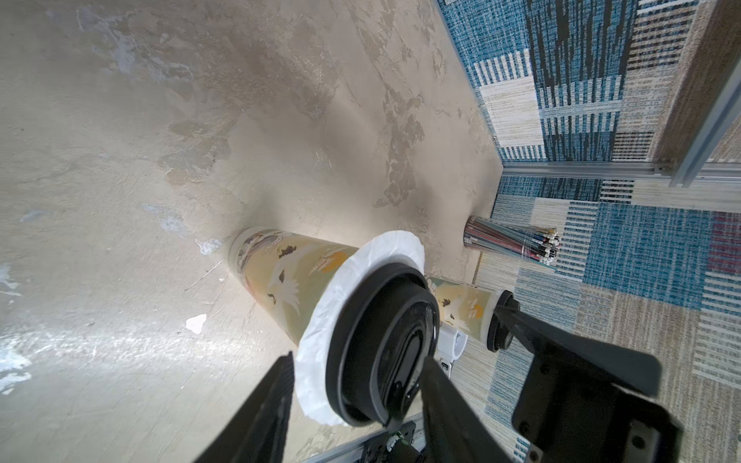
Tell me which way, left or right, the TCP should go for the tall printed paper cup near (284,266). left
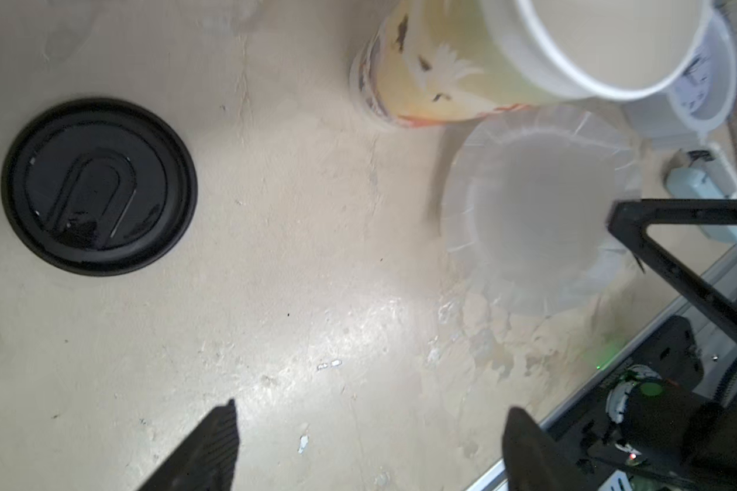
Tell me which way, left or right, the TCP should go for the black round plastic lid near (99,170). left
